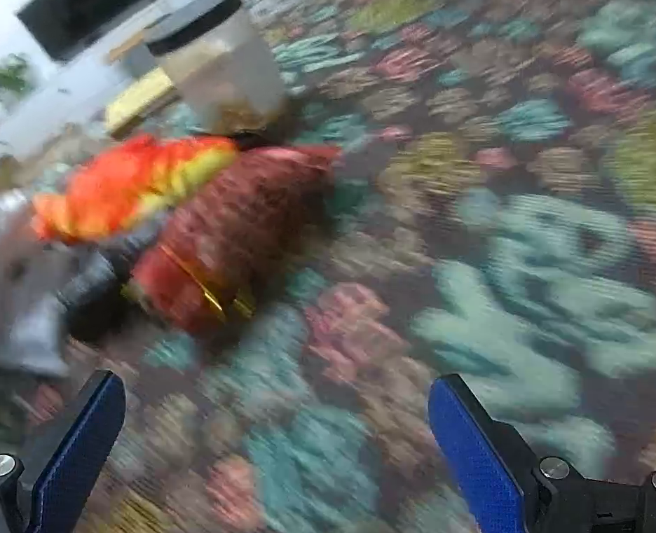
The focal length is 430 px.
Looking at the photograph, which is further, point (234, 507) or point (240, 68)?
point (240, 68)

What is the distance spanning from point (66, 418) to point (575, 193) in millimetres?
245

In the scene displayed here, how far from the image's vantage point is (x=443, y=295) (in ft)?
0.674

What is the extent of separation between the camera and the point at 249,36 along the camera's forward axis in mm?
289

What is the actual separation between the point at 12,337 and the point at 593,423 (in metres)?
0.373

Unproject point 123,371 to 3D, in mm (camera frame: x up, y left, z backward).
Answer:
(-70, 132, -254)

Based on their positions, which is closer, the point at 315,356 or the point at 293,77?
the point at 315,356

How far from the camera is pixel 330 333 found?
218 millimetres

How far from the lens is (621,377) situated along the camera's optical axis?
0.485ft

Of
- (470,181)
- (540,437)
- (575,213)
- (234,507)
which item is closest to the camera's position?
(540,437)

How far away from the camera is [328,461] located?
17.6 centimetres

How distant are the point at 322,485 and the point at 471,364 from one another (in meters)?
0.082

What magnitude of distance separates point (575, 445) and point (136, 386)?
24.0cm

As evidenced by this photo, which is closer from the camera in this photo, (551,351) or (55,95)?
(551,351)

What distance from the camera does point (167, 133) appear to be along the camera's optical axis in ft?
1.465

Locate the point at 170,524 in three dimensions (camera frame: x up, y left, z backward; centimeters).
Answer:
(-13.0, 7.4, -17.8)

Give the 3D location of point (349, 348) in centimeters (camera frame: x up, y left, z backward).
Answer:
(-4.0, -1.1, -20.9)

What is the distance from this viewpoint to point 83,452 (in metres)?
0.077

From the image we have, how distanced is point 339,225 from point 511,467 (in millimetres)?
200

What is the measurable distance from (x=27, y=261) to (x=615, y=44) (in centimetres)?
52.7

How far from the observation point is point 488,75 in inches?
11.75

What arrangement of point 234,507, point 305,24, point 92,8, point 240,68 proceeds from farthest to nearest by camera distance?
point 92,8 > point 305,24 > point 240,68 > point 234,507

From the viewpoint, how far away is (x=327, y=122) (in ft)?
1.093
